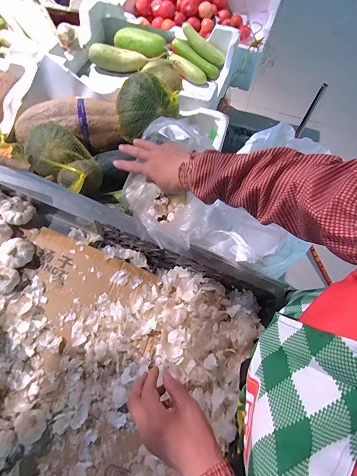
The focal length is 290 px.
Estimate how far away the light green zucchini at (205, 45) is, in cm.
102.3
